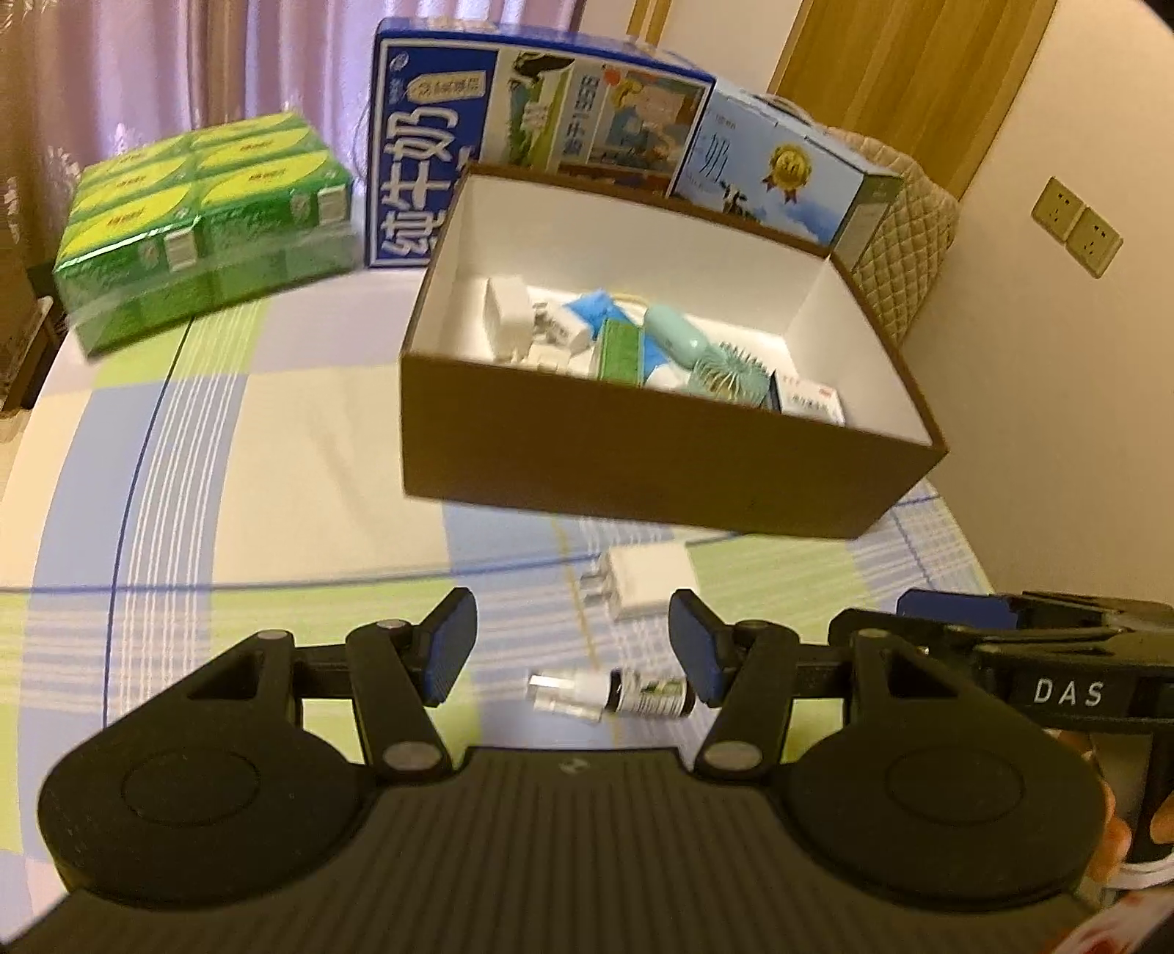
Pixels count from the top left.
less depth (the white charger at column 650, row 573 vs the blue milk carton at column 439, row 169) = white charger
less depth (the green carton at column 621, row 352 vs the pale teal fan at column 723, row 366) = green carton
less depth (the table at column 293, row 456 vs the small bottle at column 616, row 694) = small bottle
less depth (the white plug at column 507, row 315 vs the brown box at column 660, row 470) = brown box
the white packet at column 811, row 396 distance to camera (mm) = 420
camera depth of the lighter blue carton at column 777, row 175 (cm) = 45.4
